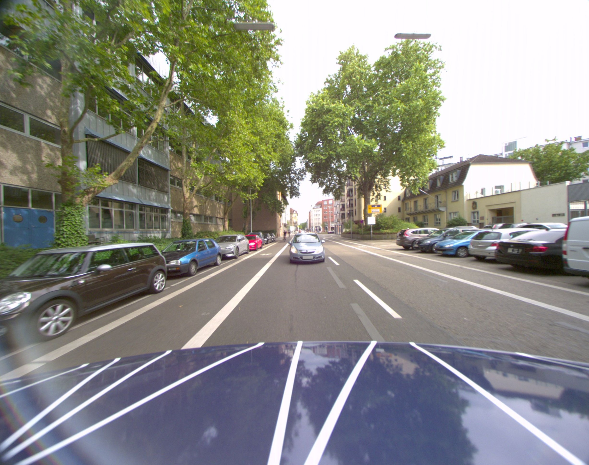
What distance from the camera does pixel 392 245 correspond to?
21.7 metres

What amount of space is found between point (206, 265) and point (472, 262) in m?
12.4

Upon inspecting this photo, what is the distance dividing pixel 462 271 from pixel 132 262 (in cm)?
1106

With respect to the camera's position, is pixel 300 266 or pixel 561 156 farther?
pixel 561 156

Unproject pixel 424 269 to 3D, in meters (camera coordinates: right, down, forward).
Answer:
(5.33, 1.51, 8.75)

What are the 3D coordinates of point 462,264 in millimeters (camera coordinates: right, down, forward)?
(7817, 1463, 9929)

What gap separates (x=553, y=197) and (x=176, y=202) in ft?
124

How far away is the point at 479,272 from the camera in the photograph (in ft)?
26.5

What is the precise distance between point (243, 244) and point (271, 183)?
2628 cm

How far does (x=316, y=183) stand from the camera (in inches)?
1615

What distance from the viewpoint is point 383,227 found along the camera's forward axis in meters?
30.1

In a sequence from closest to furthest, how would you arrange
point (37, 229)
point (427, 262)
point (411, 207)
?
point (427, 262)
point (37, 229)
point (411, 207)

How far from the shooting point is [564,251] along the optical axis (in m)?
5.78

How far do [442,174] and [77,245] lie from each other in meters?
45.1

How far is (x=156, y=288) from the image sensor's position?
605 cm

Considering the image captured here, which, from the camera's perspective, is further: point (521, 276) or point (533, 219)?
point (533, 219)

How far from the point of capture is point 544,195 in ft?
67.7

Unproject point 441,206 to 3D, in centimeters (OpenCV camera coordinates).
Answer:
(2486, -442, 3610)

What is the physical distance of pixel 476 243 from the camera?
32.0 feet

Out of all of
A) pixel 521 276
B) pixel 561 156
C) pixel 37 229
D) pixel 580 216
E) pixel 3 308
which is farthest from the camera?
pixel 561 156

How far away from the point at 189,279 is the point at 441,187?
1584 inches

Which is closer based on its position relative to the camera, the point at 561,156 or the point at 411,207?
the point at 561,156

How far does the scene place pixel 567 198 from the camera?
747 inches
